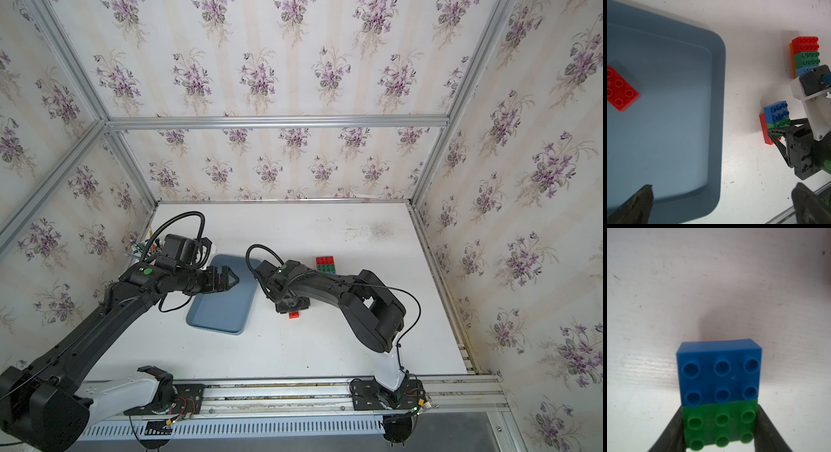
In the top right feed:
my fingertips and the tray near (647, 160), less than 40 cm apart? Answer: yes
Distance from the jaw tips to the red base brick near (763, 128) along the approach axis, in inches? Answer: 7.8
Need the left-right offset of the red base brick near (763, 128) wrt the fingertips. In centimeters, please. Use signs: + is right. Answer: 8.7
